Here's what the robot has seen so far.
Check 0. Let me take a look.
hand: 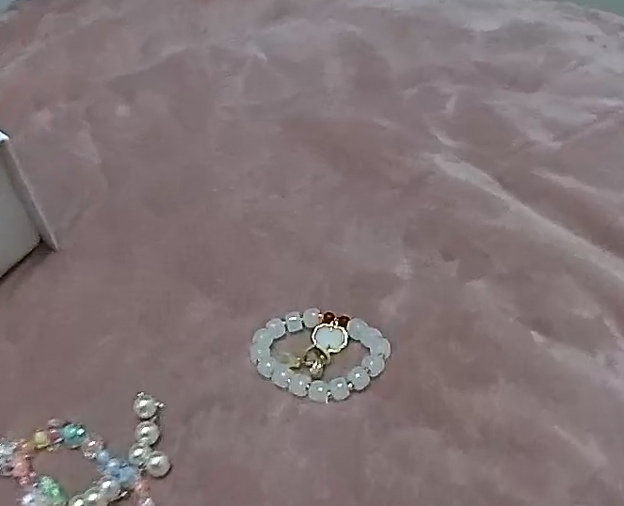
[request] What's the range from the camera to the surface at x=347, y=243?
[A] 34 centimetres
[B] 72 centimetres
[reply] [A]
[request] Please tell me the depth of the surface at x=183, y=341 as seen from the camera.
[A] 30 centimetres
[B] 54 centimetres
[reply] [A]
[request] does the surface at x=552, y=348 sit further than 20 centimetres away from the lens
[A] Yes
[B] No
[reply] [A]
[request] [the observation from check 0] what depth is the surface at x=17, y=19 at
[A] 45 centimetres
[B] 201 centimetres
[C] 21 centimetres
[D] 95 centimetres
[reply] [D]
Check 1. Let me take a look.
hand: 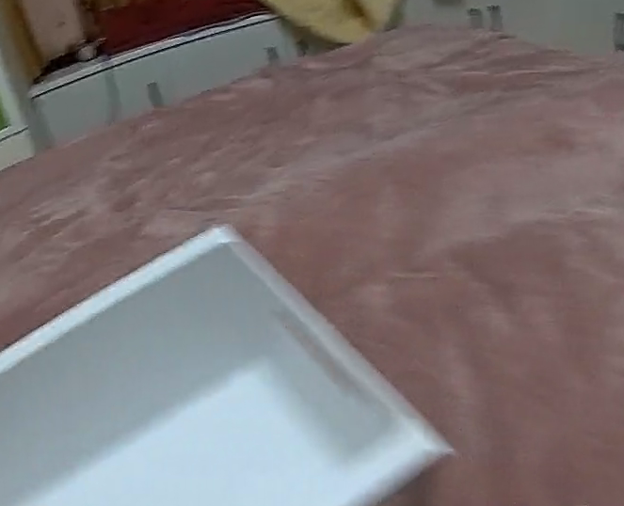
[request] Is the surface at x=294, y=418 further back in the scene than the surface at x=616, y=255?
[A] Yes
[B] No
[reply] [B]
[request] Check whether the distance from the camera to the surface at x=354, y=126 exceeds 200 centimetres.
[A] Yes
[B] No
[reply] [B]
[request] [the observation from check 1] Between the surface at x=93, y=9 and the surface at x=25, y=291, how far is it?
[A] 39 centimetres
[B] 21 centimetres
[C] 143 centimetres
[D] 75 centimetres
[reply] [C]
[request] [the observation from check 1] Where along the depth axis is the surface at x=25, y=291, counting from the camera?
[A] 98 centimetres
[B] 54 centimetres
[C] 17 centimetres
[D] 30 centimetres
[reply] [B]
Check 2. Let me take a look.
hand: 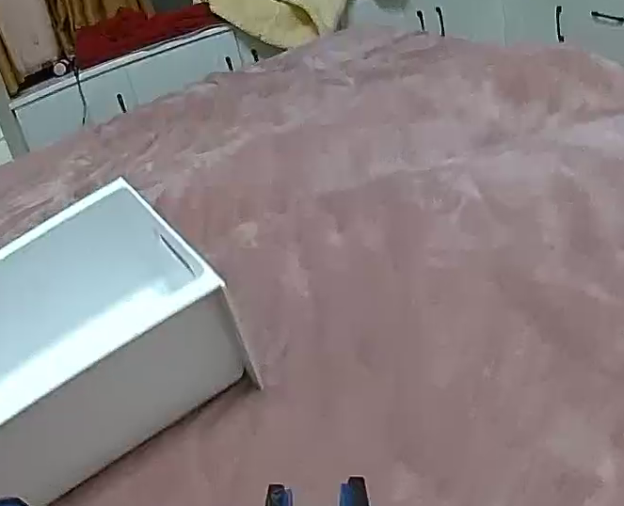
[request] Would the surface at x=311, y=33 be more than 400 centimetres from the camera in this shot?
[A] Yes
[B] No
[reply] [B]
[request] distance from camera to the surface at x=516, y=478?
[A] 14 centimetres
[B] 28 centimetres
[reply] [B]
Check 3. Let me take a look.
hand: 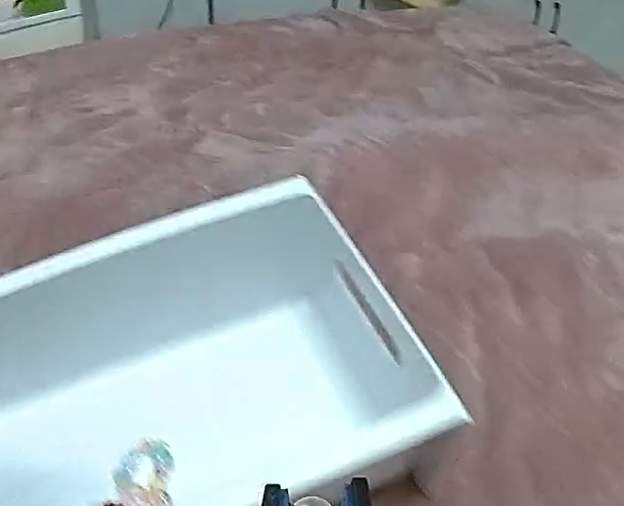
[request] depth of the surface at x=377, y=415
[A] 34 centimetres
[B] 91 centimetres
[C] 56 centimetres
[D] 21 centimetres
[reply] [A]
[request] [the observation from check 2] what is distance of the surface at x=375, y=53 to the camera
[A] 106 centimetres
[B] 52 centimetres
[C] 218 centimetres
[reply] [A]
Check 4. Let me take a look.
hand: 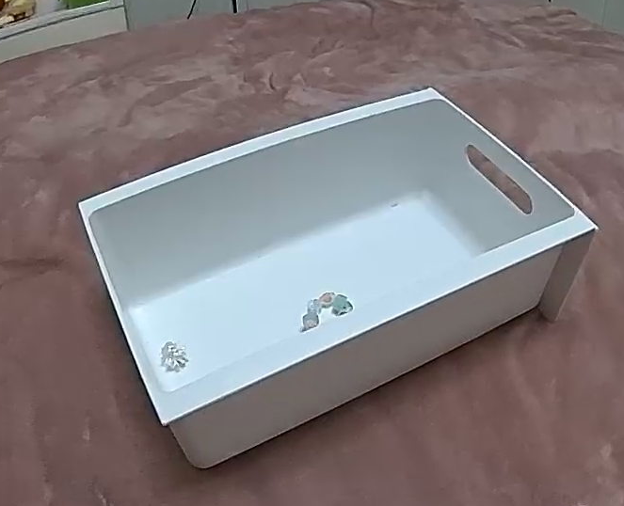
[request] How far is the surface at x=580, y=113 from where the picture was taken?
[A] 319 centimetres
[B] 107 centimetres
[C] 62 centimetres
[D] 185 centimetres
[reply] [C]
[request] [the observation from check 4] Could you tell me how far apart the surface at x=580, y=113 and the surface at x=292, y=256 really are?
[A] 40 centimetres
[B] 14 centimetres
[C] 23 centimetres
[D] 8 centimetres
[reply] [A]
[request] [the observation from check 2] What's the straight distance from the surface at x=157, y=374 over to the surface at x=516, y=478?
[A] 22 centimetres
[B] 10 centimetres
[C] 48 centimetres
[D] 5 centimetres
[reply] [A]
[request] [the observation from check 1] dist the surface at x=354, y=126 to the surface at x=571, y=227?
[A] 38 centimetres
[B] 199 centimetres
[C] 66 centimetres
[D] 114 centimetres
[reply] [A]
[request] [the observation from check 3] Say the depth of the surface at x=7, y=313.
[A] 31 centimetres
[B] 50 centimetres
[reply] [A]
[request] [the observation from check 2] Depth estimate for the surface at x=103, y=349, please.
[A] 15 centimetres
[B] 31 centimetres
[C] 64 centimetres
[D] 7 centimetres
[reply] [B]
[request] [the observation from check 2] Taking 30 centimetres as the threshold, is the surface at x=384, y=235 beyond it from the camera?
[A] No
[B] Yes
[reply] [B]
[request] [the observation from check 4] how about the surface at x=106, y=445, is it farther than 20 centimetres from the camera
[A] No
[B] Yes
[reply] [B]
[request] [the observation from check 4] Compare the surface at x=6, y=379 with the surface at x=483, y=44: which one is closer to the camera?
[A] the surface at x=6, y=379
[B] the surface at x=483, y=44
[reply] [A]
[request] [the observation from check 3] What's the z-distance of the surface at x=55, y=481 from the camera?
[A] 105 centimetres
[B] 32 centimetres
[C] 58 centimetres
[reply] [B]
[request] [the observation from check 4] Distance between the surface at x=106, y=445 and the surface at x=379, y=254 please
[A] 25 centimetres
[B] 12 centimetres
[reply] [A]
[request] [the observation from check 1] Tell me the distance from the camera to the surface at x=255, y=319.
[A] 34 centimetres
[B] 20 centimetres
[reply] [A]
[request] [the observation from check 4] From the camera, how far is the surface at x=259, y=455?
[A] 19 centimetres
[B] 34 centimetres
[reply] [B]
